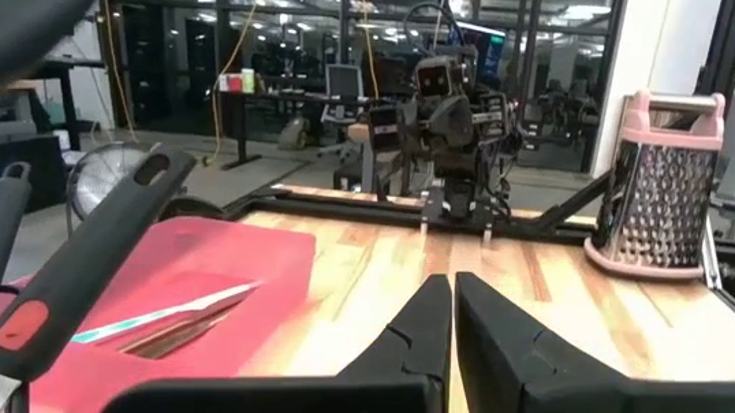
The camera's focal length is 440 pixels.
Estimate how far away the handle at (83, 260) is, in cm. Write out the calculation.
Physical size ~ 2.5 cm
Edge pixels: (64, 244), (108, 281)
Size in the image = sqrt((108 - 64)**2 + (281 - 244)**2) = 57 px
Depth = focal length * physical size / size in the image = 440 * 2.5 / 57 = 19.3 cm
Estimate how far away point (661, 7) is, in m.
4.338
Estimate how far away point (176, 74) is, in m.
4.912
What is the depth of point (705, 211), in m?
0.611
